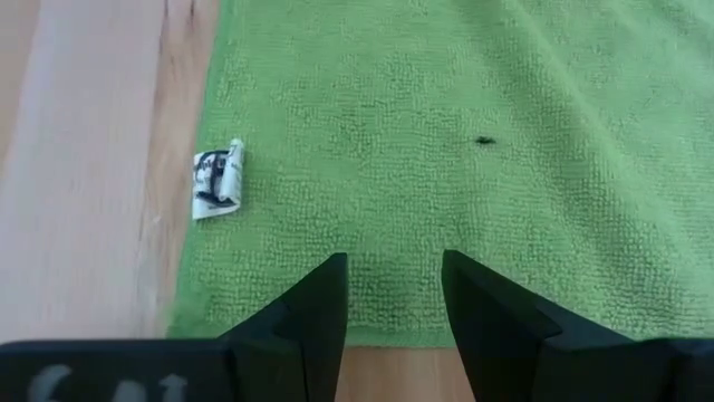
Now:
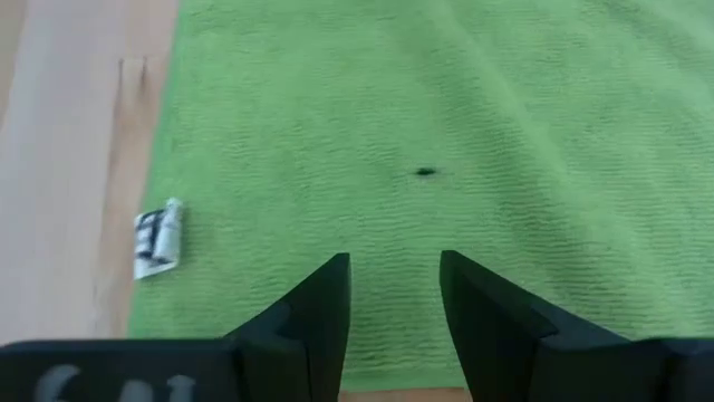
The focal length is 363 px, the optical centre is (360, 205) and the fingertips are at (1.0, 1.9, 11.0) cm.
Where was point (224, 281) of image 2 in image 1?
[284, 230]
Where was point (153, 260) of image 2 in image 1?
[215, 201]
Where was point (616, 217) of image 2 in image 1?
[657, 200]
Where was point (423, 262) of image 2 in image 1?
[483, 226]
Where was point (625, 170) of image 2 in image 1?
[664, 158]
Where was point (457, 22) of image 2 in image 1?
out of view
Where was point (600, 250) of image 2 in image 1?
[645, 227]
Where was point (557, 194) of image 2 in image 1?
[607, 173]
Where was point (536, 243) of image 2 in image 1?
[585, 218]
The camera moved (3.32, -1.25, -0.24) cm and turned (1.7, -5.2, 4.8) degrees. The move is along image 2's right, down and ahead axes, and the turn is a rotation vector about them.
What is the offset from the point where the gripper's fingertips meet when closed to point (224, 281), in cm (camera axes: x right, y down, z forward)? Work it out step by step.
Same point in image 1: (284, 230)
Lens distortion: small
Without the rotation = (284, 230) rotated by (-1.7, 5.2, -4.8) degrees = (320, 245)
Disparity in x = 320 − 224 = 96 px
Pixels from centre = 320 − 360 = -40 px
Depth = (focal length × move right − pixels from centre × move ahead) / disparity = (363 × 3.32 − (-40) × (-0.24)) / 96 = (1205.16 − 9.6) / 96 = 1195.56 / 96 = 12.5 cm
Right of the camera = (x − centre x) × depth / focal length = (224 − 360) × 12.5 / 363 = -4.7 cm
Down from the camera = (y − centre y) × depth / focal length = (281 − 205) × 12.5 / 363 = 2.6 cm
From the fingertips = (right, down, depth) − fingertips = (-4.7, 2.6, 12.5) − (1.0, 1.9, 11.0) = (-5.7, 0.7, 1.5) cm
Between the fingers? no
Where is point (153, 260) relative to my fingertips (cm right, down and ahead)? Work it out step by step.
Same point in image 1: (215, 201)
Lens distortion: small
Without the rotation = (215, 201) rotated by (-1.7, 5.2, -4.8) degrees = (252, 222)
Disparity in x = 252 − 153 = 99 px
Pixels from centre = 252 − 360 = -108 px
Depth = (focal length × move right − pixels from centre × move ahead) / disparity = (363 × 3.32 − (-108) × (-0.24)) / 99 = (1205.16 − 25.92) / 99 = 1179.24 / 99 = 11.9 cm
Right of the camera = (x − centre x) × depth / focal length = (153 − 360) × 11.9 / 363 = -6.8 cm
Down from the camera = (y − centre y) × depth / focal length = (260 − 205) × 11.9 / 363 = 1.8 cm
From the fingertips = (right, down, depth) − fingertips = (-6.8, 1.8, 11.9) − (1.0, 1.9, 11.0) = (-7.8, -0.1, 0.9) cm
Between the fingers? no
